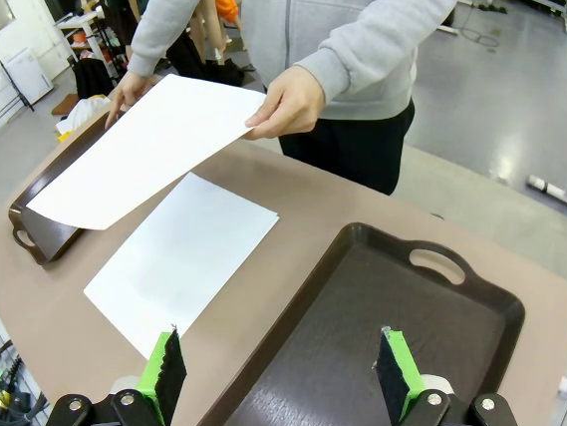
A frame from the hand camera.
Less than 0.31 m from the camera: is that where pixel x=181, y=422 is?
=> nope
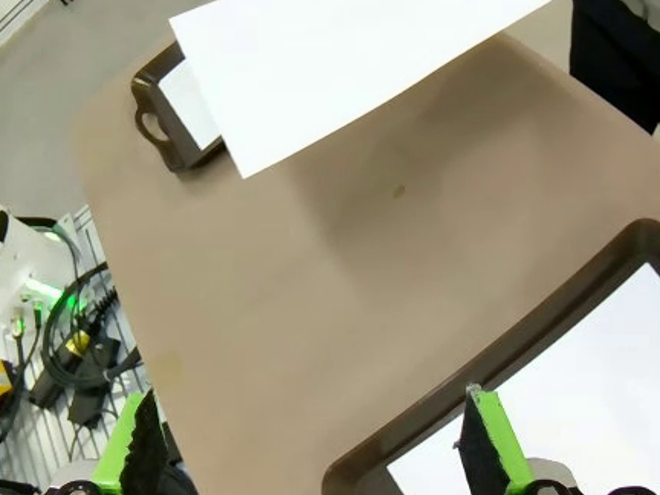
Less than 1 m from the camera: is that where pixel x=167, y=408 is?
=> yep
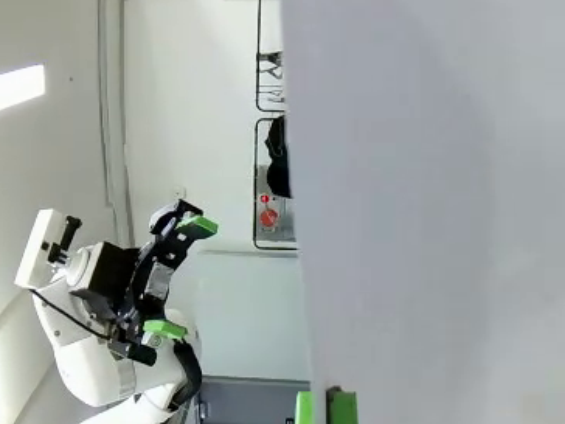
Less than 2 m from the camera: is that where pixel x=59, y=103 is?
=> nope
